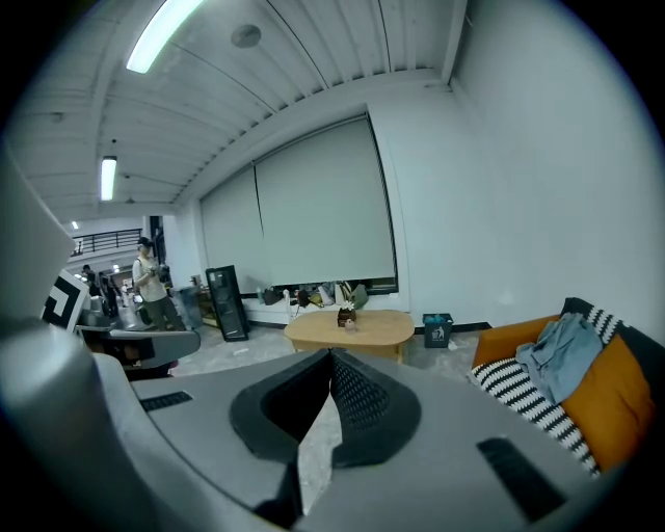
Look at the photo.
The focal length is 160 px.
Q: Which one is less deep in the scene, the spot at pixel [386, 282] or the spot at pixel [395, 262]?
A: The spot at pixel [395, 262]
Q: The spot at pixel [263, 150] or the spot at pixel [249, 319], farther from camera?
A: The spot at pixel [249, 319]
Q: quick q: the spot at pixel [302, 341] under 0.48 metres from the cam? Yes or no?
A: No
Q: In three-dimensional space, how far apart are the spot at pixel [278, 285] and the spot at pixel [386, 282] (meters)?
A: Approx. 1.50 metres
